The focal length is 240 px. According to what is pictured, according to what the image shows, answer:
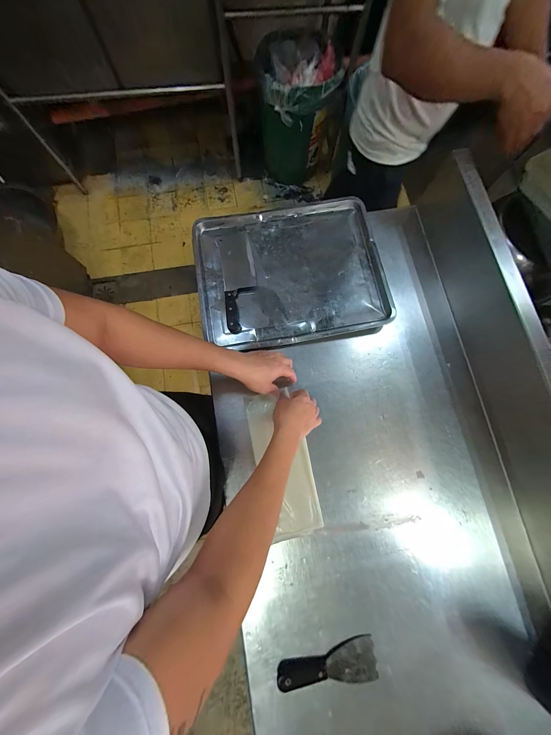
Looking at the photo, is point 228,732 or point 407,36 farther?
point 228,732

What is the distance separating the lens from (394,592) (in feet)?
1.68

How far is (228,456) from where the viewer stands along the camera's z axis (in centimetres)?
56.2

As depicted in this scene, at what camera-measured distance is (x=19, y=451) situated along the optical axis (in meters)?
0.16

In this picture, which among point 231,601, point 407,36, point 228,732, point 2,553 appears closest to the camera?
point 2,553

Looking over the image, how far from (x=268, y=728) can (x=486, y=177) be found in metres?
2.26

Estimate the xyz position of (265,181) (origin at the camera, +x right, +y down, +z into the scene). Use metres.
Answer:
(-0.072, -1.373, 1.750)

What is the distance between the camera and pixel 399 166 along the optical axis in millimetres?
886

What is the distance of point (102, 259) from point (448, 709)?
2396 millimetres

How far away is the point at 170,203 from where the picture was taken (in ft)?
5.60

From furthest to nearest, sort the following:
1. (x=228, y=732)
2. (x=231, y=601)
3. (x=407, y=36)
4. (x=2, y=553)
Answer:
(x=228, y=732) > (x=407, y=36) > (x=231, y=601) > (x=2, y=553)

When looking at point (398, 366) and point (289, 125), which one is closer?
point (398, 366)

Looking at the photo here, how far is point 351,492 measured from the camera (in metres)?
0.54

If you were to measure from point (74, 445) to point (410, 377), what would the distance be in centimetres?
65.2

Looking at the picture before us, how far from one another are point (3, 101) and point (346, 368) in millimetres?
2234

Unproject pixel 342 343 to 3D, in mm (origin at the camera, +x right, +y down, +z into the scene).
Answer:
(175, -61, 619)

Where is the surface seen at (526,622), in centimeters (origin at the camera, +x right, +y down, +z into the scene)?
(53.1, 53.9, 50.2)

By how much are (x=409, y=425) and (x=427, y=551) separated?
0.28 meters

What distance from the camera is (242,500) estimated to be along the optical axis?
14.24 inches

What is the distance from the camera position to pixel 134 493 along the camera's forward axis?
0.826ft

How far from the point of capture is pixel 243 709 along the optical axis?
3.653ft

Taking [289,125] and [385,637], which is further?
[289,125]

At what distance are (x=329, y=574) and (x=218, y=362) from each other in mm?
510
